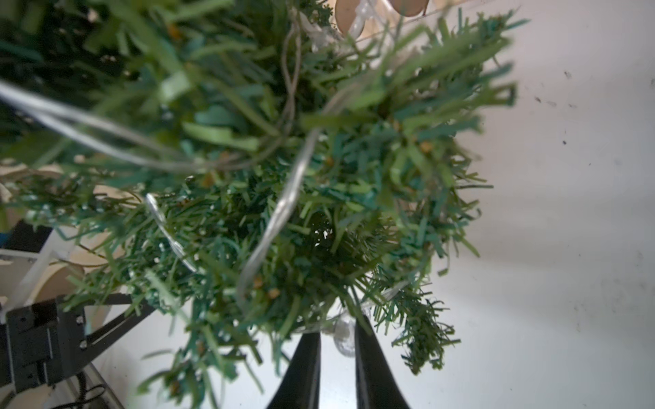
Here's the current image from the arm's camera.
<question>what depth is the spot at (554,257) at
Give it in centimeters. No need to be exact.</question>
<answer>around 20 cm</answer>
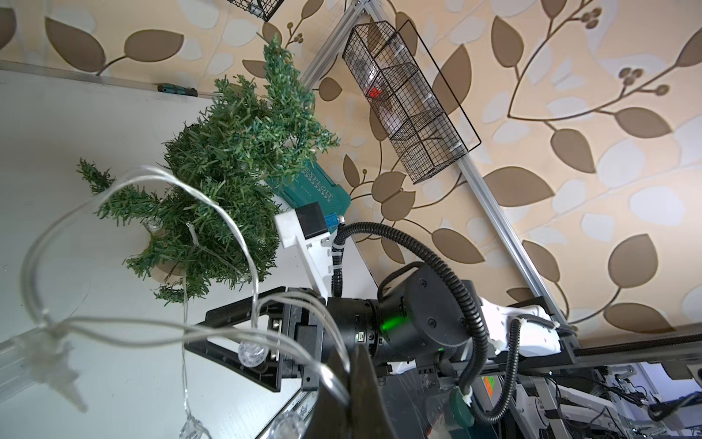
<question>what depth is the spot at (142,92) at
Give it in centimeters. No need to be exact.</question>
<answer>around 54 cm</answer>
